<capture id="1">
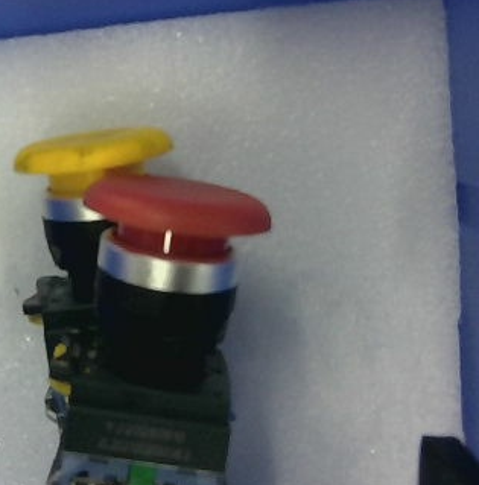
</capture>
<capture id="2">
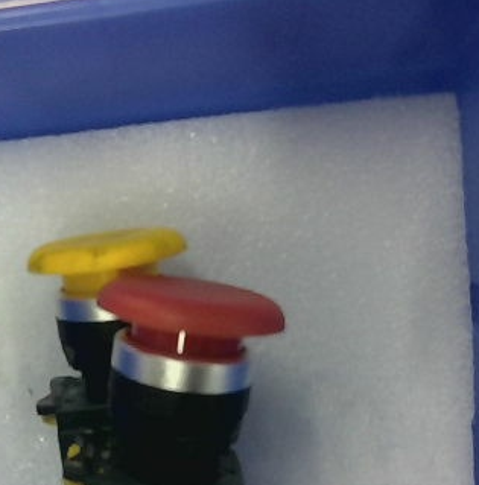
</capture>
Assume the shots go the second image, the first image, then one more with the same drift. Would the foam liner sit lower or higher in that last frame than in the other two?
higher

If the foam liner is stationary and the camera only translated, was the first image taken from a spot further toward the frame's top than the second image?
no

